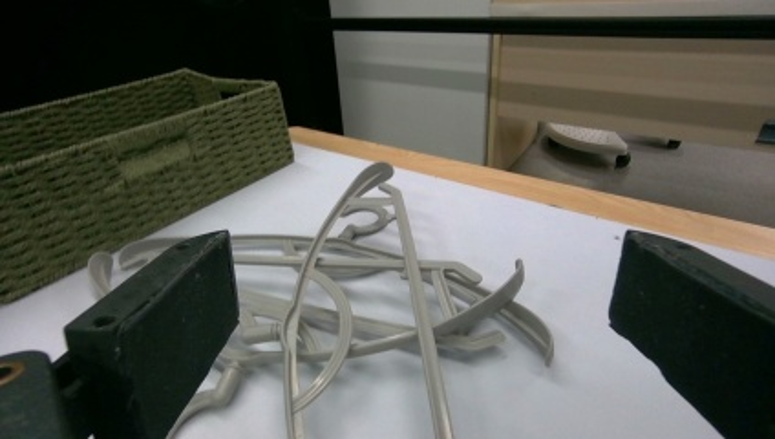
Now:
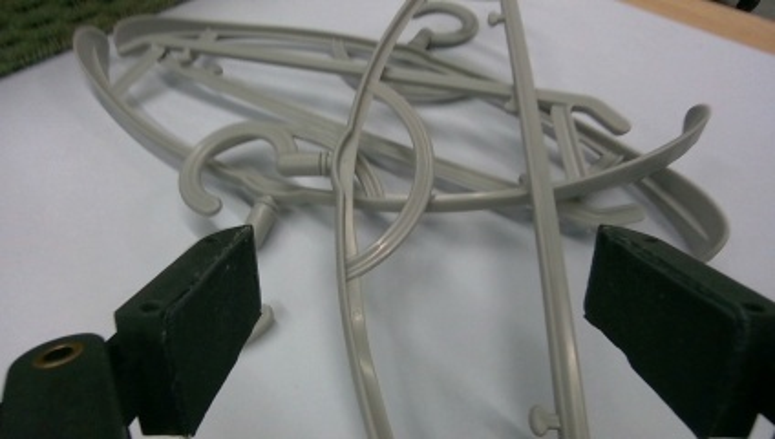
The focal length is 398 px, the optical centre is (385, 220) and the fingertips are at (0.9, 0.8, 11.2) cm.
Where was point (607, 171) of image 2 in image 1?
[465, 309]
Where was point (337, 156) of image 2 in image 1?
[284, 324]
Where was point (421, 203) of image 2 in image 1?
[344, 350]
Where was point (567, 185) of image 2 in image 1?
[442, 324]
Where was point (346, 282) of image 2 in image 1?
[292, 415]
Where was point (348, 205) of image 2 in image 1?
[292, 359]
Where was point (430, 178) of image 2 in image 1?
[350, 331]
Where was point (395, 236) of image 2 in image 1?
[327, 376]
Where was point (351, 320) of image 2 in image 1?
out of view
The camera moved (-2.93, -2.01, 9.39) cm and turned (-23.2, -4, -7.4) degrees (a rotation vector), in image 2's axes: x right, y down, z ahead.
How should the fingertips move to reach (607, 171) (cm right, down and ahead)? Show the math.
Same point in image 1: (465, 309)
Lens distortion: small
Without the rotation = (465, 309) rotated by (23.2, 4, 7.4) degrees = (492, 158)
Shift in x = 492 − 607 = -115 px
Pixels from centre = 492 − 385 = 107 px
Depth = (focal length × move right − pixels from centre × move ahead) / shift = (398 × (-2.93) − 107 × 9.39) / (-115) = (-1166.14 − 1004.73) / (-115) = -2170.87 / (-115) = 18.9 cm
Right of the camera = (x − centre x) × depth / focal length = (607 − 385) × 18.9 / 398 = 10.5 cm
Down from the camera = (y − centre y) × depth / focal length = (171 − 220) × 18.9 / 398 = -2.3 cm
From the fingertips = (right, down, depth) − fingertips = (10.5, -2.3, 18.9) − (0.9, 0.8, 11.2) = (9.6, -3.1, 7.7) cm
Is that point where the fingertips would close? no
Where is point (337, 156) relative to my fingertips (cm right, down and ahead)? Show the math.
Same point in image 1: (284, 324)
Lens distortion: small
Without the rotation = (284, 324) rotated by (23.2, 4, 7.4) degrees = (313, 148)
Shift in x = 313 − 337 = -24 px
Pixels from centre = 313 − 385 = -72 px
Depth = (focal length × move right − pixels from centre × move ahead) / shift = (398 × (-2.93) − (-72) × 9.39) / (-24) = (-1166.14 − (-676.08)) / (-24) = -490.06 / (-24) = 20.4 cm
Right of the camera = (x − centre x) × depth / focal length = (337 − 385) × 20.4 / 398 = -2.5 cm
Down from the camera = (y − centre y) × depth / focal length = (156 − 220) × 20.4 / 398 = -3.3 cm
From the fingertips = (right, down, depth) − fingertips = (-2.5, -3.3, 20.4) − (0.9, 0.8, 11.2) = (-3.4, -4.1, 9.2) cm
Is that point where the fingertips would close? no
